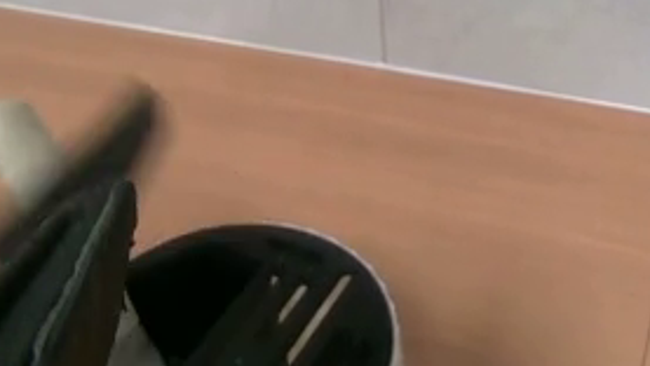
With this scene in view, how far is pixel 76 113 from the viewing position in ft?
2.93

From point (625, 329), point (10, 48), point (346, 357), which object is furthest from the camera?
point (10, 48)

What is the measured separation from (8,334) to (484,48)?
2.391 ft

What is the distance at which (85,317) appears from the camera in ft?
0.35

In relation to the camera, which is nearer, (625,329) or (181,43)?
(625,329)

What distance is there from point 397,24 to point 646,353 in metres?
0.42

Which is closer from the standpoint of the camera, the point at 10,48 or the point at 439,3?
the point at 439,3

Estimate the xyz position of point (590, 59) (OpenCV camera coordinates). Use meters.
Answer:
(0.255, -0.118, 0.732)

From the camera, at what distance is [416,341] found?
587 millimetres

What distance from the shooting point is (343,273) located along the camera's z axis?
36.0 centimetres

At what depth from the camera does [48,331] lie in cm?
9.6

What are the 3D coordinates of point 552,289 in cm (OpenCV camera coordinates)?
(18.6, 8.8, 61.4)

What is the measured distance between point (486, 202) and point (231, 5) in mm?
386

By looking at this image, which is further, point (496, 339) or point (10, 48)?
point (10, 48)

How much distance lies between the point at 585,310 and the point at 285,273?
321 millimetres

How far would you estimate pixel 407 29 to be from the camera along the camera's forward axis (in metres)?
0.81

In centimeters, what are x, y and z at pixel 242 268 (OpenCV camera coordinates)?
(-4.0, 4.3, 38.2)

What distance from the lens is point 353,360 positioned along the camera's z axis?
0.33 metres

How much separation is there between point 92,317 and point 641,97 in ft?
2.35

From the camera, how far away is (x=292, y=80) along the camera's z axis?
2.849ft

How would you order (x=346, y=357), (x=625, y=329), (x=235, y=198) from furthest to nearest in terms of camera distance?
(x=235, y=198) → (x=625, y=329) → (x=346, y=357)

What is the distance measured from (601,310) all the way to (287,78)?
44.0cm

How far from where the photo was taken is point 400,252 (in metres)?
0.67
